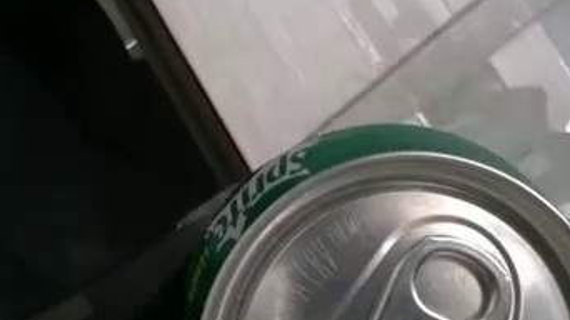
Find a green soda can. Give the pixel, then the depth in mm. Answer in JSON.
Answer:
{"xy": [405, 315], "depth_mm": 77}

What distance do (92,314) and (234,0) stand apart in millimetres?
259

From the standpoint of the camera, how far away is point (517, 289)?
0.252ft

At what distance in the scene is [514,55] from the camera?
0.819 ft

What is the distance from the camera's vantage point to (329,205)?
8.0 cm

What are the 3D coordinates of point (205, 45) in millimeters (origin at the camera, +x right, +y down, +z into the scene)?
(-45, -66, 316)

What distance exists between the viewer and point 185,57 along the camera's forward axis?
0.322 m

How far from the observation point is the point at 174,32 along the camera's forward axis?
32.3 cm

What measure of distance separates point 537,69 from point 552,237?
0.194 metres

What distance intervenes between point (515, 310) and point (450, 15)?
211 millimetres

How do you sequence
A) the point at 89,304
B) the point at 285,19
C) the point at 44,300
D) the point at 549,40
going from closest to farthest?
1. the point at 89,304
2. the point at 549,40
3. the point at 285,19
4. the point at 44,300

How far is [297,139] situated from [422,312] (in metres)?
0.225

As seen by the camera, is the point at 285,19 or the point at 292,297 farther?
the point at 285,19

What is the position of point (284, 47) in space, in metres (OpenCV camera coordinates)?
(0.000, -0.062, 0.296)

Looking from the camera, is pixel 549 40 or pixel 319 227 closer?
pixel 319 227

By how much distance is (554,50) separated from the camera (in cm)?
24.2

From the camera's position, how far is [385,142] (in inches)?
3.33

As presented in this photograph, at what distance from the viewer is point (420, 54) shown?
26.7 centimetres
